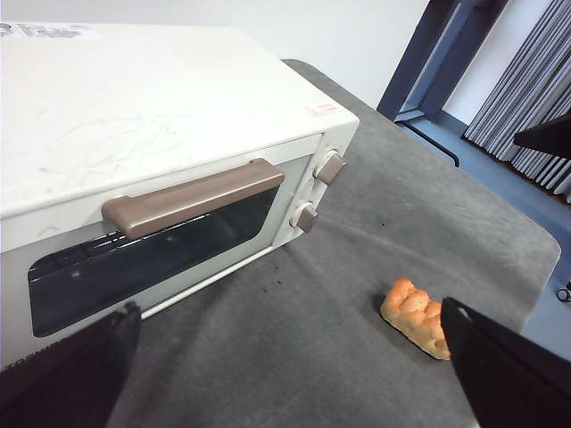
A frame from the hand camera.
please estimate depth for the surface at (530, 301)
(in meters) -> The camera is 0.653 m from the surface at (530, 301).
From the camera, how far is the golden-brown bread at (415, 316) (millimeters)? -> About 475 mm.
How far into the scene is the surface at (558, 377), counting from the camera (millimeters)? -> I'd say 76 mm.
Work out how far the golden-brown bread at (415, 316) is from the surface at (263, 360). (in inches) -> Roughly 7.4 in.
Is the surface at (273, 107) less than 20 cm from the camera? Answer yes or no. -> No
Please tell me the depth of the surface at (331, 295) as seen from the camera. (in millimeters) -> It's roughly 506 mm from the lens.
